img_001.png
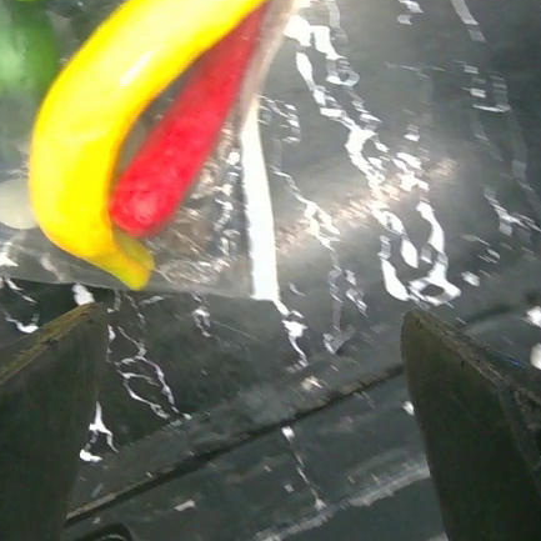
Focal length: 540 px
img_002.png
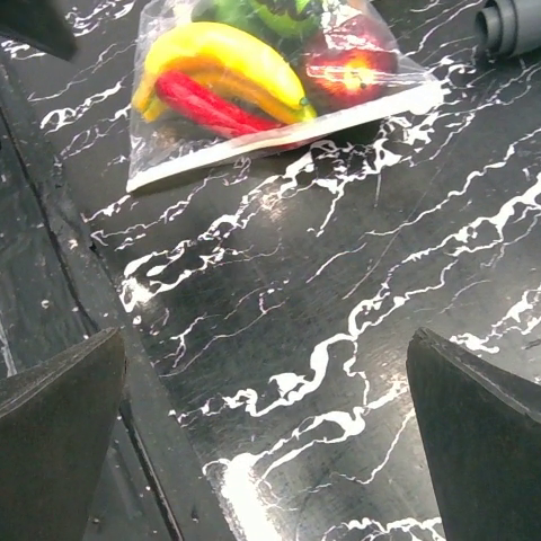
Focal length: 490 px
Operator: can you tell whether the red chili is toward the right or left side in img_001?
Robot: Left.
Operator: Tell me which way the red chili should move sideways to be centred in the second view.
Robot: Right.
